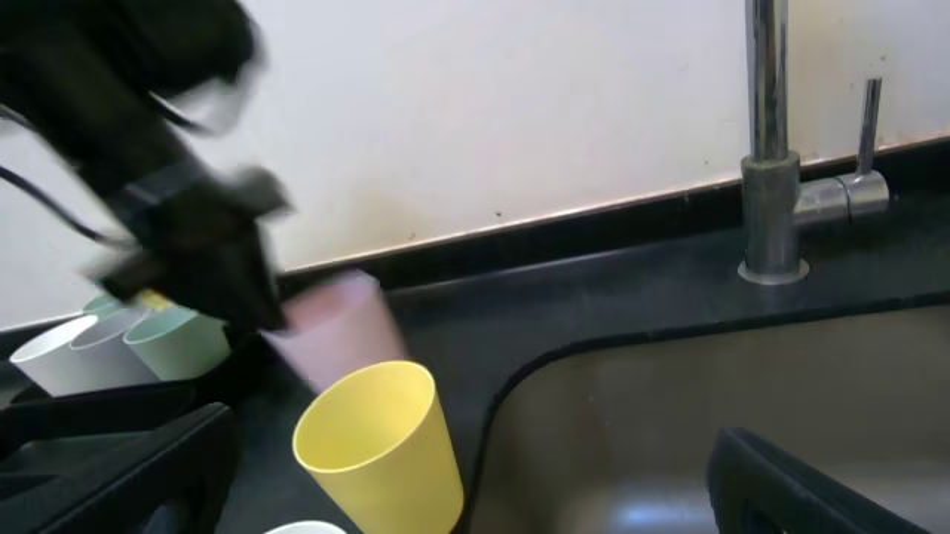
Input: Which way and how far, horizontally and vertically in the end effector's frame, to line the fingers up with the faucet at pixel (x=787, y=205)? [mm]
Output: Right by 226 mm, then down by 49 mm.
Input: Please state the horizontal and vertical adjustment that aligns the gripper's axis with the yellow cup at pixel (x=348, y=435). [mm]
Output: Left by 73 mm, then down by 134 mm.
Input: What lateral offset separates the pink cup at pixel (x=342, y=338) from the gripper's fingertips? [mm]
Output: Left by 90 mm.
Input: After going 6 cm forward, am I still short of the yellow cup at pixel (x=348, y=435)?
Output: Yes.
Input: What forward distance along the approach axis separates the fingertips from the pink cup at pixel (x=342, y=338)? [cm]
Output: 18.9 cm.
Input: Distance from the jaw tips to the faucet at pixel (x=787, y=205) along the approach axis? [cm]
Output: 27.1 cm.
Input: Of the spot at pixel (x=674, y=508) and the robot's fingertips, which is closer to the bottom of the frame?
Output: The spot at pixel (x=674, y=508).
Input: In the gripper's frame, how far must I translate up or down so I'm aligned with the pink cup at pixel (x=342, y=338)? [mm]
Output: Down by 114 mm.
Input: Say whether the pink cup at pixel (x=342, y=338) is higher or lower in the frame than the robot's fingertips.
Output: Higher.
